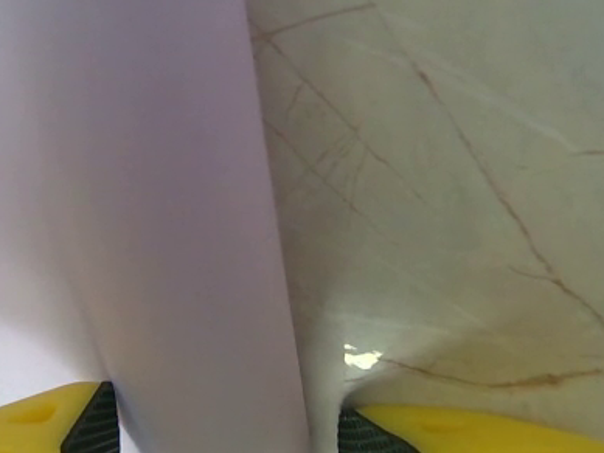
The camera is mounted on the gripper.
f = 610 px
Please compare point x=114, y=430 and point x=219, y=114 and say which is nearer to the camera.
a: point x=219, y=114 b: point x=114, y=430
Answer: a
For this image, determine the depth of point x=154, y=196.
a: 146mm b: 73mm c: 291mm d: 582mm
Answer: b
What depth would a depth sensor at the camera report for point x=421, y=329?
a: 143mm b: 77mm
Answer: b
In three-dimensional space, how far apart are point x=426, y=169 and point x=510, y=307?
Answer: 20mm
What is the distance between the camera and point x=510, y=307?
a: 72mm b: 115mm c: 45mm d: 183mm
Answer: a
